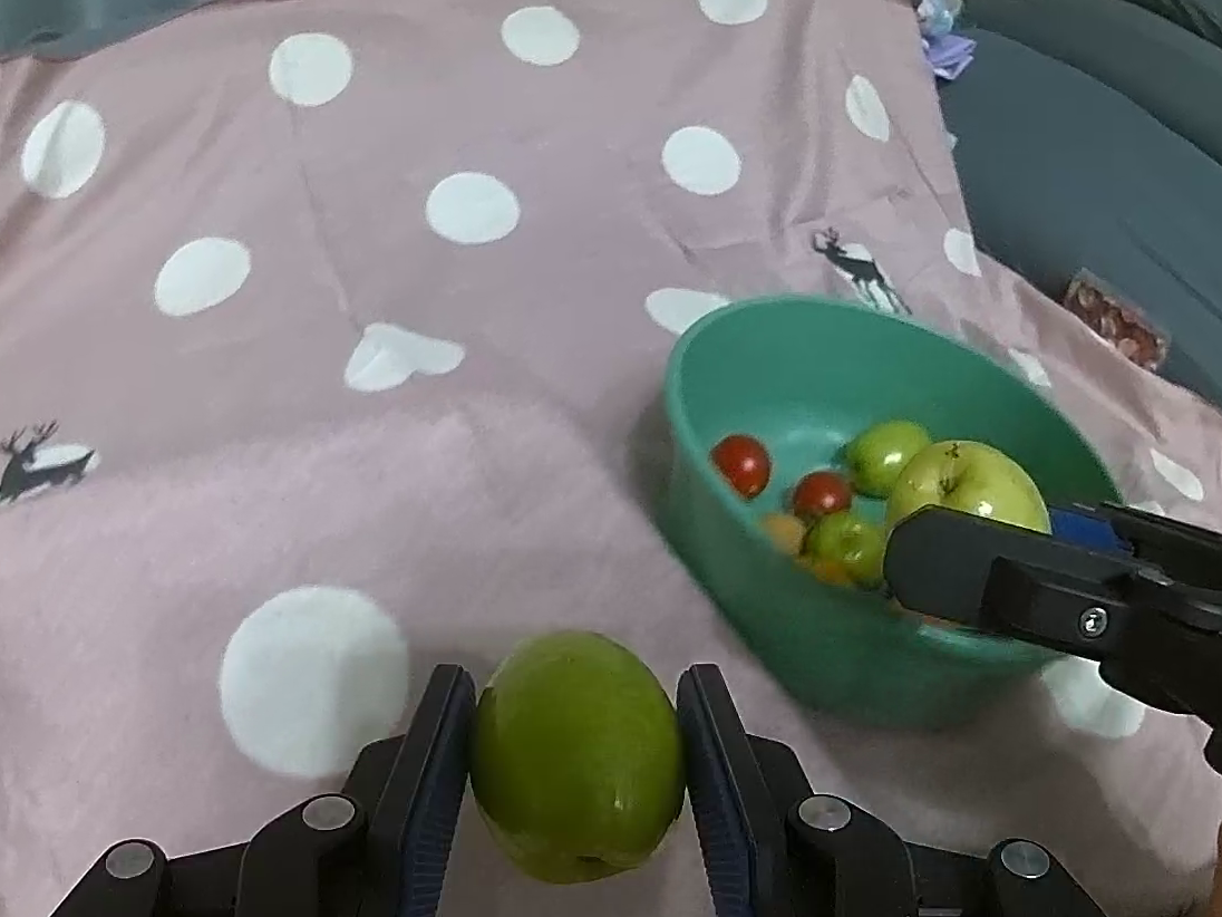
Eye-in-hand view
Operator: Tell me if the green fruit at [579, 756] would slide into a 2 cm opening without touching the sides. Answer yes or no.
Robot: no
